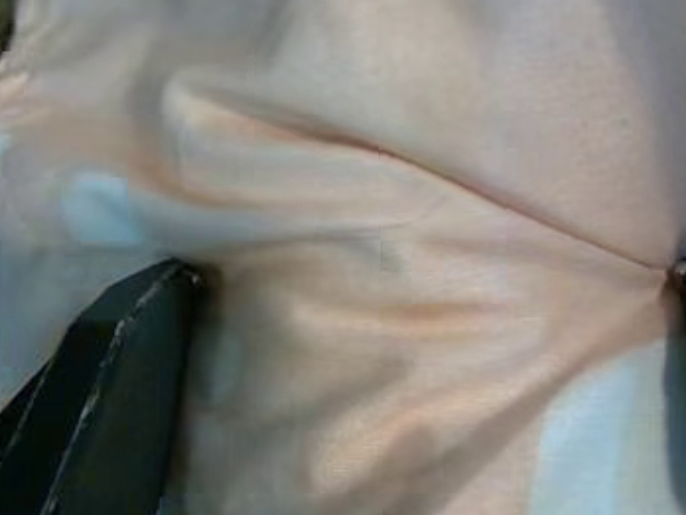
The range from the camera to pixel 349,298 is 3.7 in.
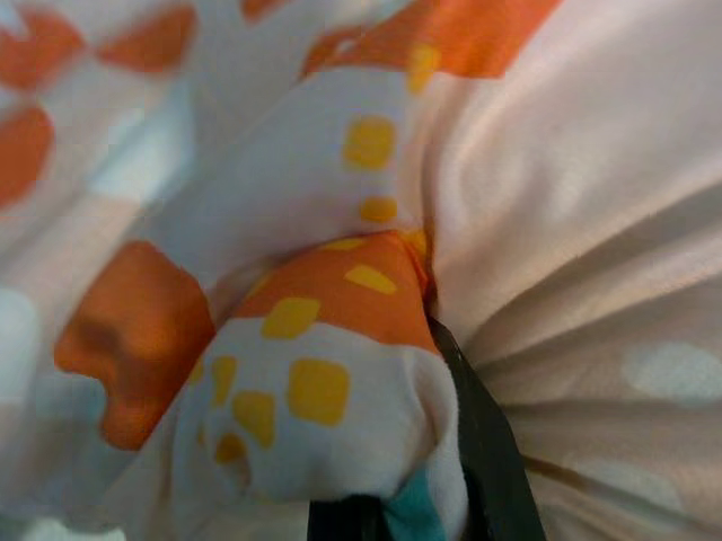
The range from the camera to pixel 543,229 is 3.1 in.
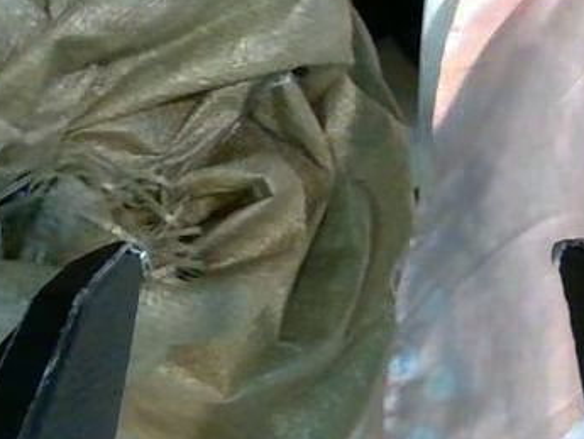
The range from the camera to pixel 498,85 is 12.1 in.
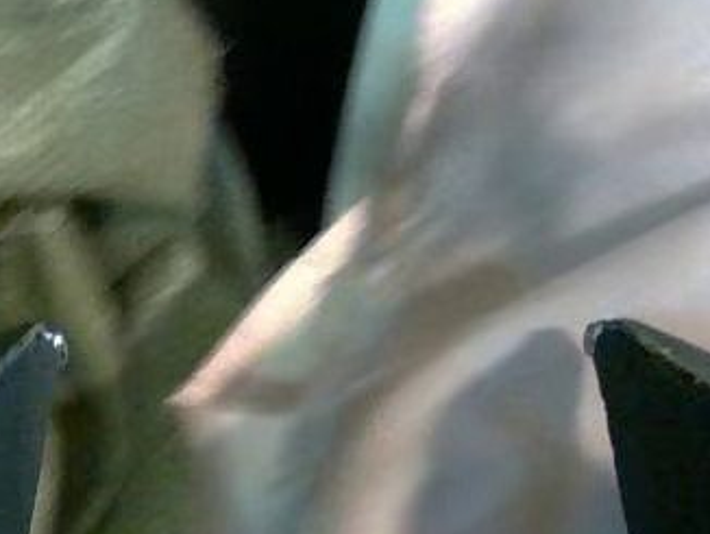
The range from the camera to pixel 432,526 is 5.2 in.
